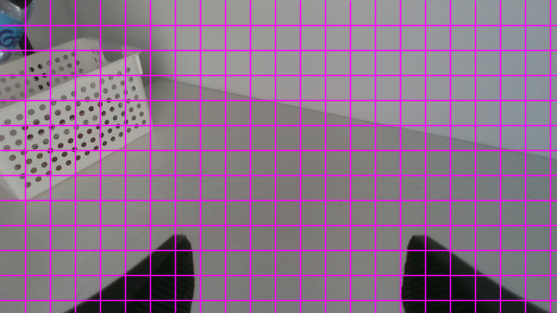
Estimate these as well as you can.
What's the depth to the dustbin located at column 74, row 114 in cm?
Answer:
Depth: 57.8 cm.
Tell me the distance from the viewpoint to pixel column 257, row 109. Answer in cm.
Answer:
Depth: 74.9 cm.
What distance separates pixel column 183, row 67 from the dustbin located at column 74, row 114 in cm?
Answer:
Close to 31.3 cm.
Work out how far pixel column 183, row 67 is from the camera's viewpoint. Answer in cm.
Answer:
Approximately 84.5 cm.
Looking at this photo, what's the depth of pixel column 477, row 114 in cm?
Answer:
Roughly 56.8 cm.
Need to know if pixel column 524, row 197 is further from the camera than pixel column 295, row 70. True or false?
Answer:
False.
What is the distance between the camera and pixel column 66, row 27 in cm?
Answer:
Pixel column 66, row 27 sits about 99.6 cm away.
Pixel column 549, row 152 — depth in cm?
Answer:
Maybe 53.9 cm.
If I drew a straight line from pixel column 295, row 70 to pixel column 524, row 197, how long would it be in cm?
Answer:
That's roughly 39.5 cm.
